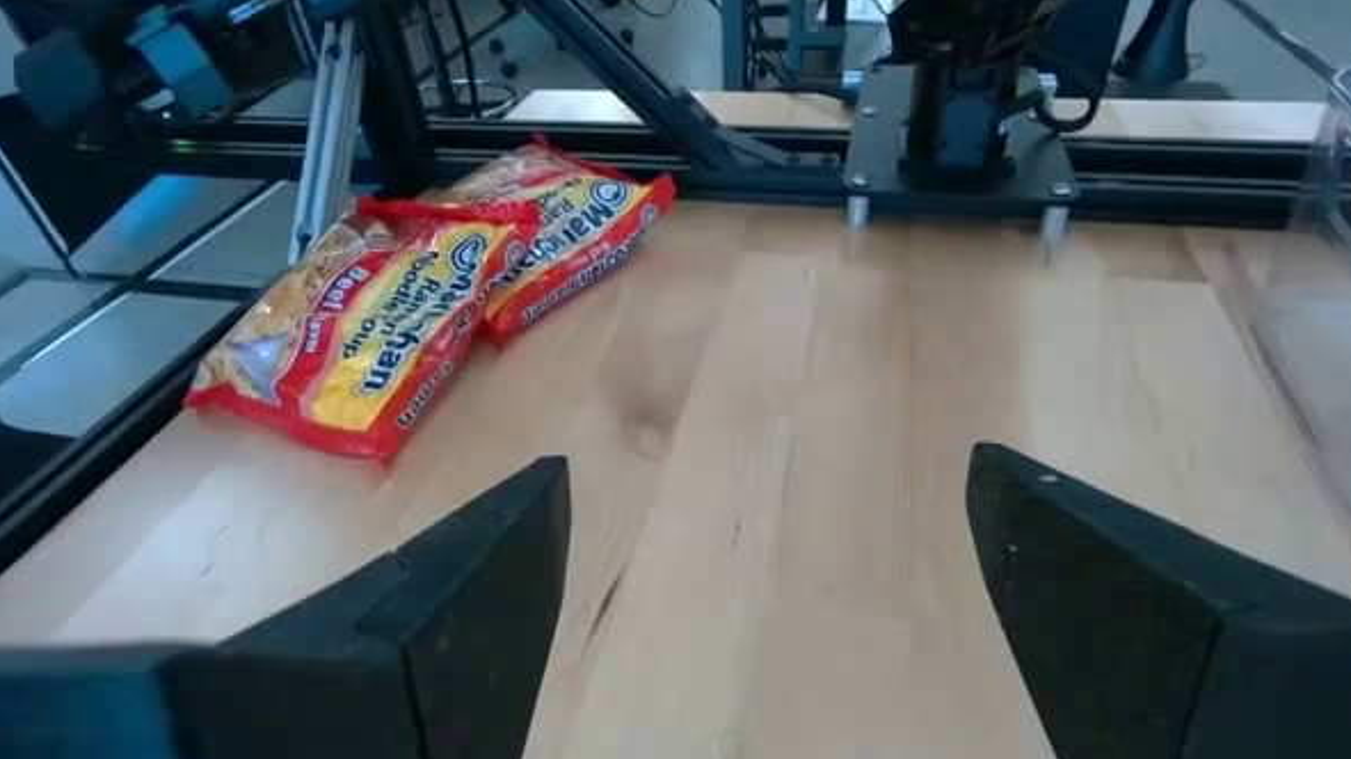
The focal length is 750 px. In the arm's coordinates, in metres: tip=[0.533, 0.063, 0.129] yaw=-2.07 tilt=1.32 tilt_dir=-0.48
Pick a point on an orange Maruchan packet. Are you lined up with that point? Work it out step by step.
Orange Maruchan packet: at (332, 366)
Going straight down, the gripper lands: below the image
Error right in the image ≈ -0.165 m
Error up in the image ≈ 0.174 m
Image right, in the arm's axes = (cos(yaw), sin(yaw)) = (cos(-2.07), sin(-2.07)) = (-0.479, -0.878)
Image up, in the arm's axes = (-sin(yaw), cos(yaw)) = (0.878, -0.479)
Move = error right × image right + error up × image up = -0.165 × (-0.479, -0.878) + 0.174 × (0.878, -0.479) = (0.232, 0.062) m
New position = tip + move = (0.533, 0.063) + (0.232, 0.062) = (0.765, 0.125) m
Length of the move = √(0.232² + 0.062²) = 0.240 m
Lined up (within 0.02 m)? 0.240 ≥ 0.02, so no
